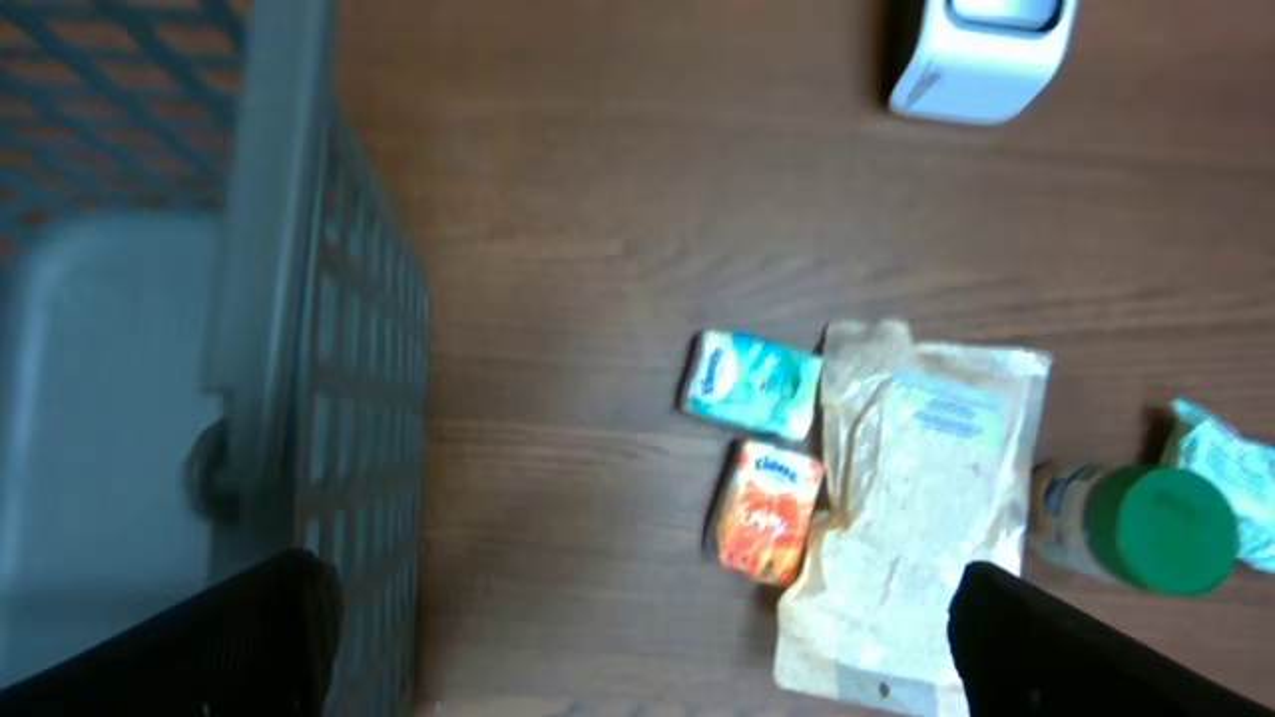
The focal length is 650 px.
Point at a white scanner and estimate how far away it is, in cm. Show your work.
Pixel: (989, 42)
Edge pixels: (905, 62), (1060, 62)
Size in pixels = 1060 - 905 = 155 px
True size ≈ 9.2 cm
Distance = focal length × true size / size in pixels = 650 × 9.2 / 155 = 38.6 cm
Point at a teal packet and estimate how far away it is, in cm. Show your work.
Pixel: (754, 377)
Edge pixels: (692, 367), (813, 399)
Size in pixels = √((813 - 692)² + (399 - 367)²) = 125 px
True size ≈ 7.4 cm
Distance = focal length × true size / size in pixels = 650 × 7.4 / 125 = 38.5 cm
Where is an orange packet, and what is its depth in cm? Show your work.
Pixel: (777, 475)
Edge pixels: (749, 576), (781, 449)
Size in pixels = √((781 - 749)² + (576 - 449)²) = 131 px
True size ≈ 7.6 cm
Distance = focal length × true size / size in pixels = 650 × 7.6 / 131 = 37.7 cm
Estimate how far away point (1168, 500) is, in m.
0.333
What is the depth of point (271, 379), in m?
0.137
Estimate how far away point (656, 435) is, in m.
0.405
